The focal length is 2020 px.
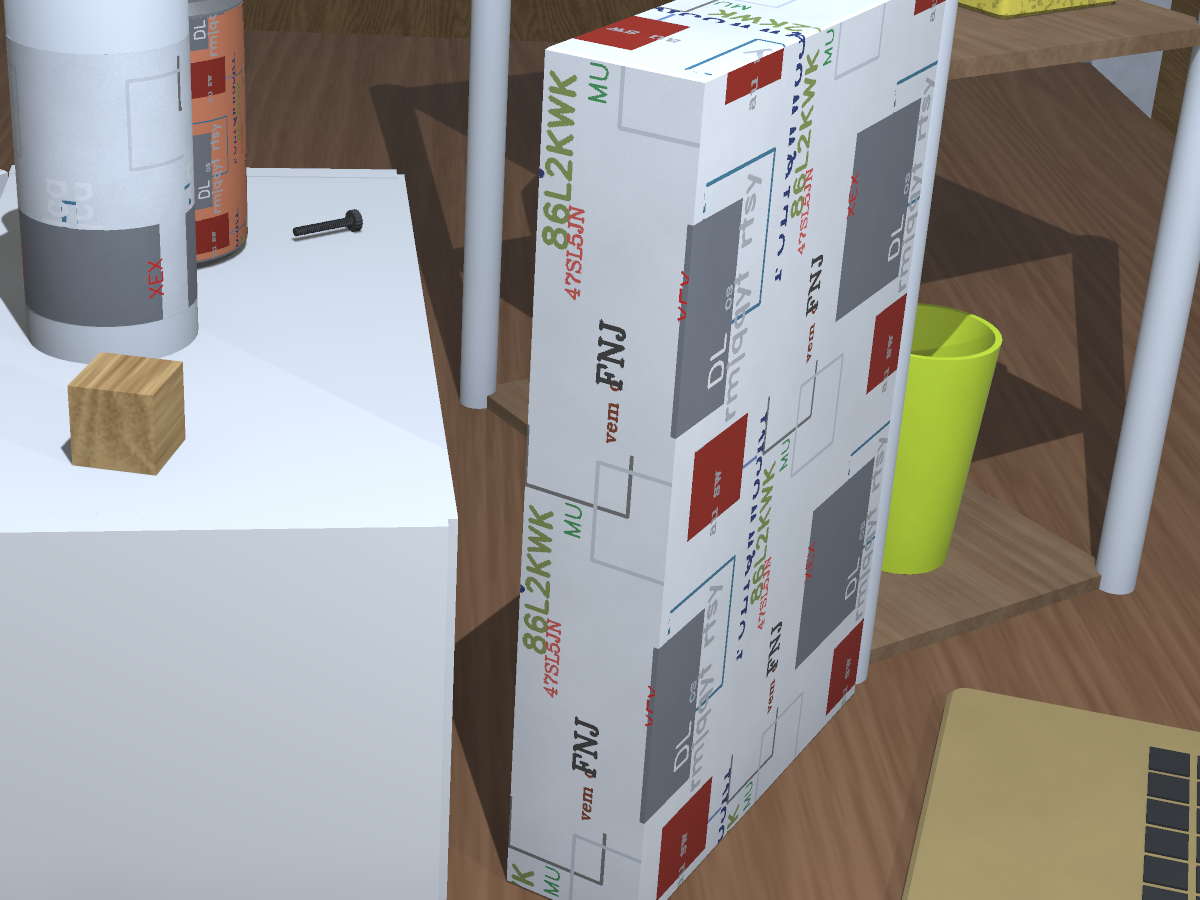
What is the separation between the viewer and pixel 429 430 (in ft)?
2.317

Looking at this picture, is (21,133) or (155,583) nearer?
(155,583)

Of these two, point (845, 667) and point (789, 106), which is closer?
point (789, 106)

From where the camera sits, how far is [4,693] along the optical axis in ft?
2.122

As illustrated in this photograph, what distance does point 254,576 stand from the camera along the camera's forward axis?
0.640 m

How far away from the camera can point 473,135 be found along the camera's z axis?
3.432 feet

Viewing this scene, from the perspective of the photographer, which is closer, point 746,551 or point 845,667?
point 746,551

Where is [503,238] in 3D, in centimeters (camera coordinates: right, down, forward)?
(-6.5, -14.2, 135.9)

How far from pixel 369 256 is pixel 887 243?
23.0cm

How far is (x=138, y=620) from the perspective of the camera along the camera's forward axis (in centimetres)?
64.2

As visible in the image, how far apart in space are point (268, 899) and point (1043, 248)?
2.872ft

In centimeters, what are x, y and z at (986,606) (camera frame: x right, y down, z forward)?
(17.8, 7.2, 93.0)

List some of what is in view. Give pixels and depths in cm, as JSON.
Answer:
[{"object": "bolt", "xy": [349, 221], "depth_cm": 87.9}]

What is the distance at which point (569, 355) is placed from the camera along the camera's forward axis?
641 mm

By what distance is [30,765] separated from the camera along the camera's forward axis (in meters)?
0.660

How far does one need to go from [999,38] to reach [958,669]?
275 millimetres

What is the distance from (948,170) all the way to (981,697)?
0.780 metres

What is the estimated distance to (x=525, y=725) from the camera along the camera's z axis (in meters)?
0.708
